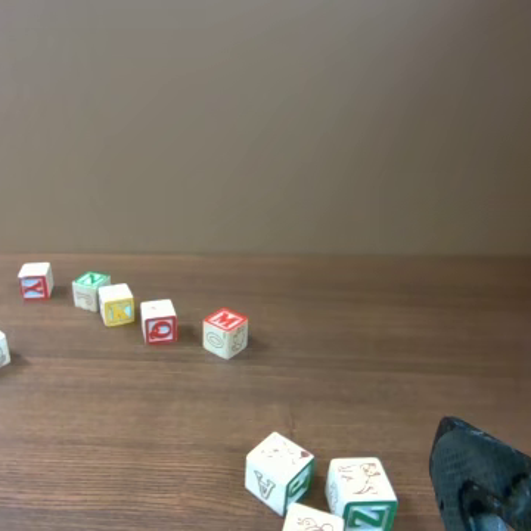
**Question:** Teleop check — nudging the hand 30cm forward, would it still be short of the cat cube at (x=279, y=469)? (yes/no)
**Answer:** No

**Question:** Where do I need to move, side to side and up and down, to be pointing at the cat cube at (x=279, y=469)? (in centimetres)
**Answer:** Right 4.6cm; down 15.8cm

